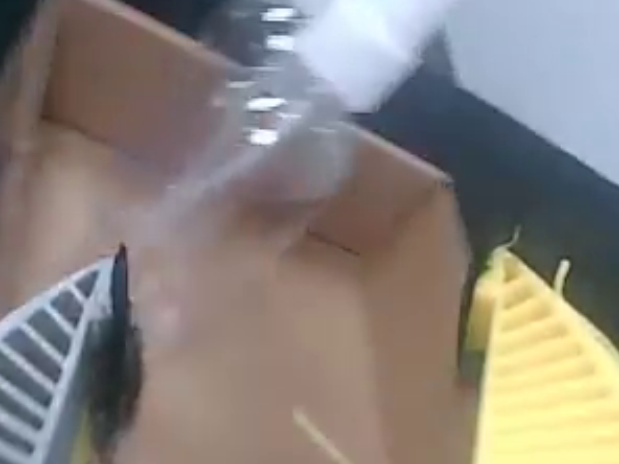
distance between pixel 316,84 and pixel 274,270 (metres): 0.141
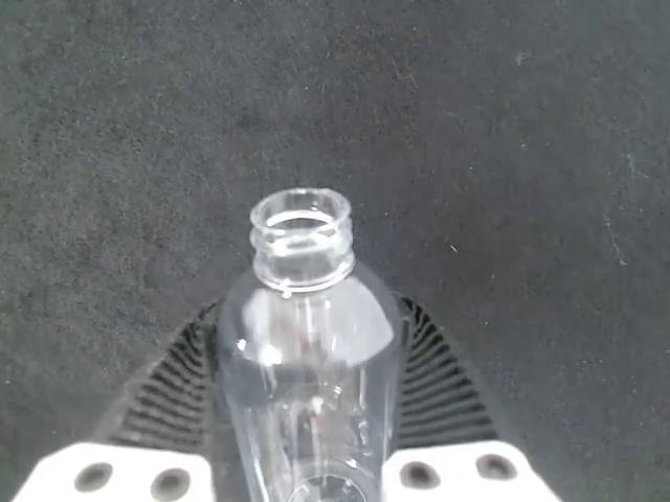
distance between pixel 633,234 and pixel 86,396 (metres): 0.244
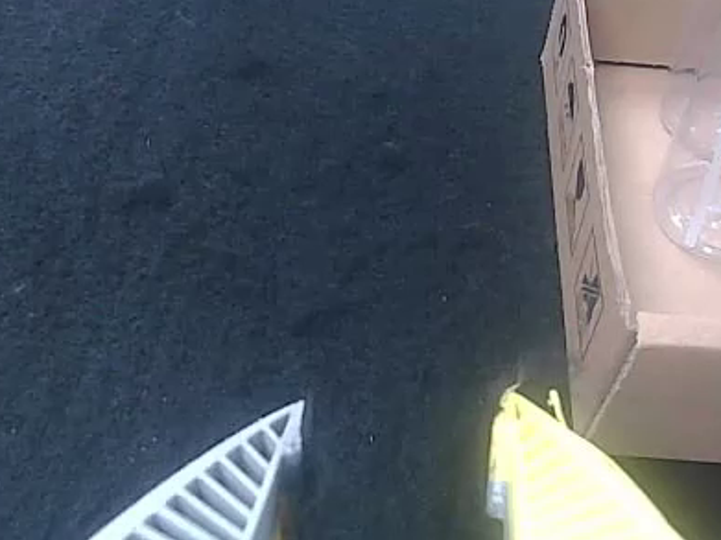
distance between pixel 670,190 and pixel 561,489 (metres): 0.156
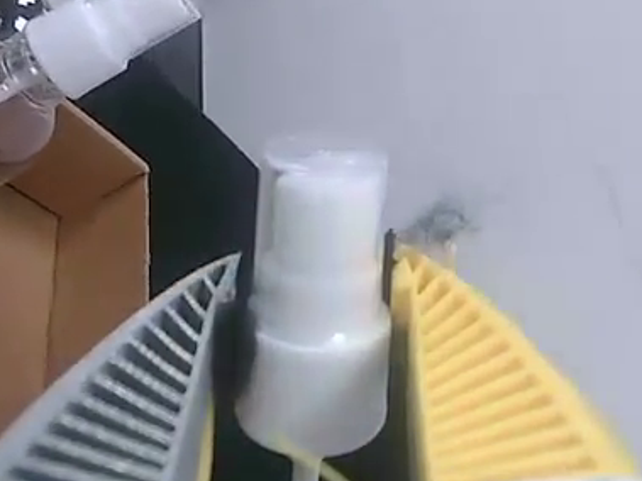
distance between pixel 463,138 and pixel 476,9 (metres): 0.190
